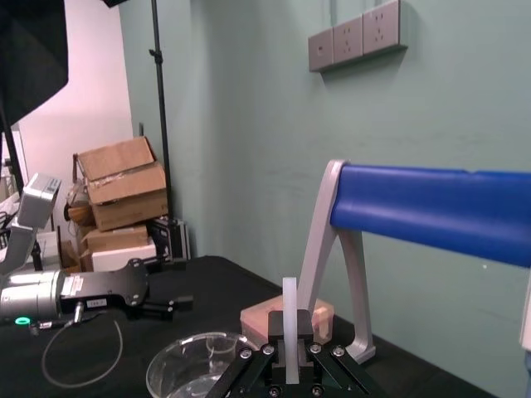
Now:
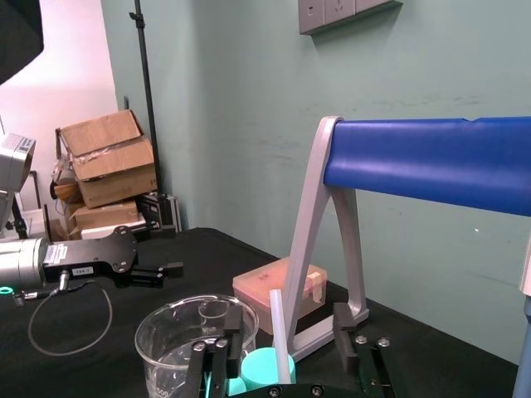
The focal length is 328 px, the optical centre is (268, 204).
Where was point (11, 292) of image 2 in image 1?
[28, 322]
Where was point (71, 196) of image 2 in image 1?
[84, 219]
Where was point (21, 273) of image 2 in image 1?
[39, 304]
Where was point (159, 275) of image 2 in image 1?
[170, 309]
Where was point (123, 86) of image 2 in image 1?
[138, 113]
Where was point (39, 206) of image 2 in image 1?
[52, 228]
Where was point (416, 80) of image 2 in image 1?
[422, 118]
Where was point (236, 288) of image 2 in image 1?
[244, 321]
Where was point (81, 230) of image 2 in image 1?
[92, 252]
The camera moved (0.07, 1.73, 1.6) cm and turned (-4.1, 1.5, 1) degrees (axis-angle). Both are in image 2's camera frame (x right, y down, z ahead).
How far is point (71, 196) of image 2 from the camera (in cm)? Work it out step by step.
In image 1: (84, 219)
Lens distortion: small
Without the rotation = (84, 219) rotated by (4.1, -1.5, -1) degrees = (73, 199)
Parallax in y = 199 - 196 = 3 px, too small to triangulate
Depth by eye ≈ 194.7 cm
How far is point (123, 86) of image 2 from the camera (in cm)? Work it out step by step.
In image 1: (138, 113)
Lens distortion: small
Without the rotation = (138, 113) rotated by (4.1, -1.5, -1) degrees = (123, 88)
Parallax in y = 88 - 86 = 2 px, too small to triangulate
Depth by eye ≈ 220.1 cm
